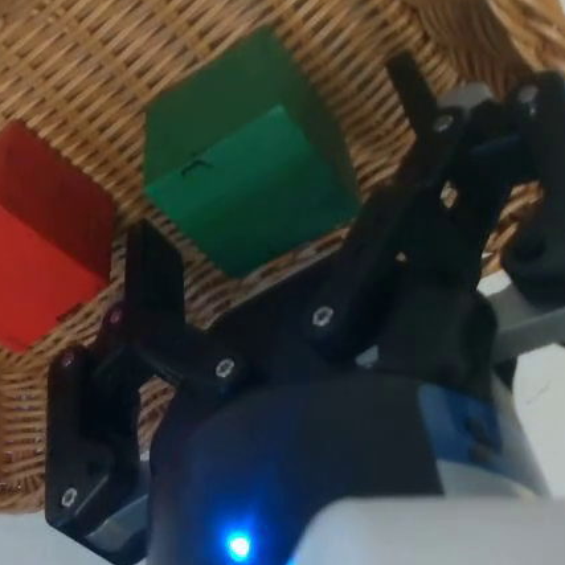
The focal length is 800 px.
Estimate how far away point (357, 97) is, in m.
0.29
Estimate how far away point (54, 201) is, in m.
0.28
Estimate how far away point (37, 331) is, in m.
0.28
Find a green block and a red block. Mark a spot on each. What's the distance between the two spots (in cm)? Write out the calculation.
Green block: pixel (248, 167), depth ≈ 24.3 cm
Red block: pixel (12, 249), depth ≈ 26.1 cm
Gap across the image ≈ 7.8 cm
Depth gap = 26.1 - 24.3 = 1.8 cm
Total distance = √(gap across the image² + depth gap²) = √(7.8² + 1.8²) = 8.0 cm
